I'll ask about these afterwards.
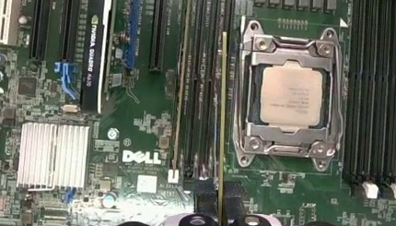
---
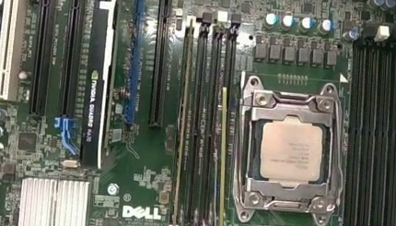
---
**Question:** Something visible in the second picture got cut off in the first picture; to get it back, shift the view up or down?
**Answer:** up

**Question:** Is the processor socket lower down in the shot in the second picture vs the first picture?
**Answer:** yes

